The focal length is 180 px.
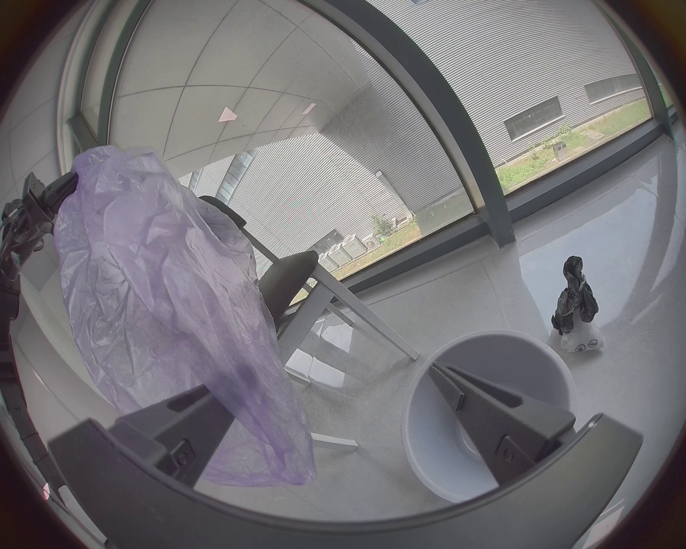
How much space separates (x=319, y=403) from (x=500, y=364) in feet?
2.061

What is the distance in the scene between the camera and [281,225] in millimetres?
818

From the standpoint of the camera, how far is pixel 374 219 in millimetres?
708

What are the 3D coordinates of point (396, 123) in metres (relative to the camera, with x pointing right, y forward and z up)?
(0.168, 0.454, 0.461)

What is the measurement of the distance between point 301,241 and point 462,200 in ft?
2.299

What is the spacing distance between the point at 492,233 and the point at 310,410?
921 mm

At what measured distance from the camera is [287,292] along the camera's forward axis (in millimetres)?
299

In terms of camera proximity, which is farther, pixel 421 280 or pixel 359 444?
pixel 421 280

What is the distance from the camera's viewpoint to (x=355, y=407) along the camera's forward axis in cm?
51.4

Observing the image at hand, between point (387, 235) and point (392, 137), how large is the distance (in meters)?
0.372

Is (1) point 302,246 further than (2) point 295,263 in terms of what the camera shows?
Yes

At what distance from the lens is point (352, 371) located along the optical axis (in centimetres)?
62.9

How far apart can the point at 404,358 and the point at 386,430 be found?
0.215 metres

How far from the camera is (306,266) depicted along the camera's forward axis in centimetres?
31.2

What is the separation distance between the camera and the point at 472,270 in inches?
20.94

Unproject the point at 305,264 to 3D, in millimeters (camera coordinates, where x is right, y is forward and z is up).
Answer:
(-63, 315, 19)

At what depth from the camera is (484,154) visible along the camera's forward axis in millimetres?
336

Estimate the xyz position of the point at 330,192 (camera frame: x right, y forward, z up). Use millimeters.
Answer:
(-43, 665, 315)

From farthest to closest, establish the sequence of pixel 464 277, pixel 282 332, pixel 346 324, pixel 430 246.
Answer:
pixel 346 324 → pixel 430 246 → pixel 464 277 → pixel 282 332

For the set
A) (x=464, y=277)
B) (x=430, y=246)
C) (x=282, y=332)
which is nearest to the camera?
(x=282, y=332)

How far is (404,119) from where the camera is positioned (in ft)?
1.437

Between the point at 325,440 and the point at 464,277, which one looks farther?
the point at 464,277

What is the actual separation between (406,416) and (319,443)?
0.269 metres
